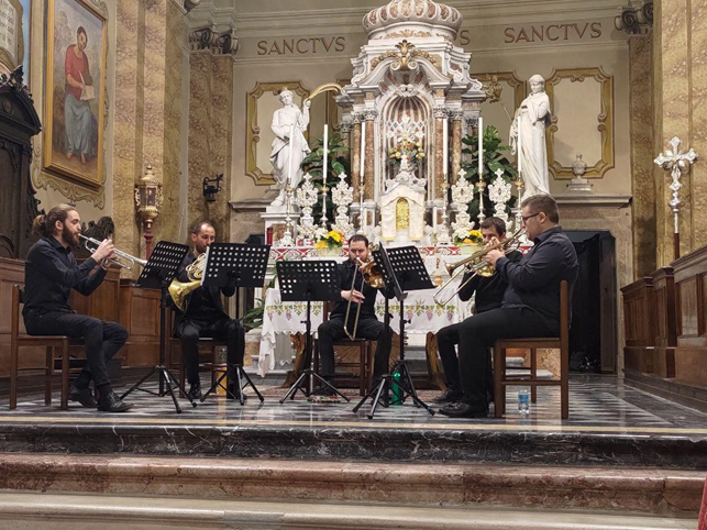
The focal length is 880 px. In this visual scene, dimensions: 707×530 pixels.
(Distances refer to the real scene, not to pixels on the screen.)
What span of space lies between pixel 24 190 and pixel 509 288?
5.12 metres

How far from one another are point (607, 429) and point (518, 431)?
1.76 ft

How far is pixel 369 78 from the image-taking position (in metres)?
11.7

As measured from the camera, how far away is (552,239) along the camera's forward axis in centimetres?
546

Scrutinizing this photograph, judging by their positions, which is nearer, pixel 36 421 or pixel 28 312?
pixel 36 421

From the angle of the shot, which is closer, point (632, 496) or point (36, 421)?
point (632, 496)

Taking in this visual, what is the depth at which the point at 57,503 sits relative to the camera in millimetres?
4340

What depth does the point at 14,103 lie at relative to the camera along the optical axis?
836 cm

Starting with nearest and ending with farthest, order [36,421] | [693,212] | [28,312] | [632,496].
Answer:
[632,496], [36,421], [28,312], [693,212]

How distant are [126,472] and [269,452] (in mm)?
764

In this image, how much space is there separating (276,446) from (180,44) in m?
9.59

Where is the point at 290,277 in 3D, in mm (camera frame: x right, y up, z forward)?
(-452, -91, 6359)

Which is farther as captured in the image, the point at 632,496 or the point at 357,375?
the point at 357,375

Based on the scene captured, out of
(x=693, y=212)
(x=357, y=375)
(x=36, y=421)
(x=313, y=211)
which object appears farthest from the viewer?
(x=313, y=211)

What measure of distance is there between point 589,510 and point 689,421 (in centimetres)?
155

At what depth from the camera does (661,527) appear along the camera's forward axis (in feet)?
12.9

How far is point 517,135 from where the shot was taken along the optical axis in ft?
38.0

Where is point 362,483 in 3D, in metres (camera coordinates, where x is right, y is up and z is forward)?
(0.04, -1.08, 4.36)

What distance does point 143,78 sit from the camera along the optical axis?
12.1 meters

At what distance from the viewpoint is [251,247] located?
244 inches

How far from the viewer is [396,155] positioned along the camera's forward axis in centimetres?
1127

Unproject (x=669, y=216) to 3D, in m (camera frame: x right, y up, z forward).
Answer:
(3.86, 0.60, 10.80)

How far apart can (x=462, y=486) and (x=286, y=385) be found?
4.12 metres
